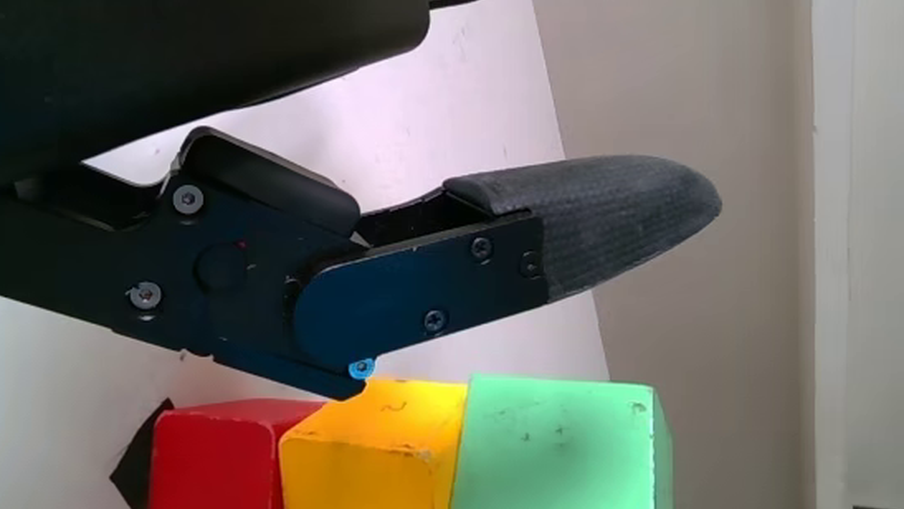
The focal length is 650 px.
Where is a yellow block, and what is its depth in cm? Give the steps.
Pixel: (369, 463)
Edges: (285, 491), (452, 482)
Apparent span = √((452 - 285)² + (491 - 482)²) = 167 px
Actual span ≈ 4.6 cm
Distance from the camera = focal length · actual span / apparent span = 650 · 4.6 / 167 = 17.9 cm
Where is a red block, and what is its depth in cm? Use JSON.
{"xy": [215, 504], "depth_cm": 18.0}
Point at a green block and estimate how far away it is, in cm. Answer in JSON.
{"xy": [531, 473], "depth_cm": 16.1}
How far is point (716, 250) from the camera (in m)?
0.635
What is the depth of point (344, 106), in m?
0.311
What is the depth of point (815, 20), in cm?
47.8
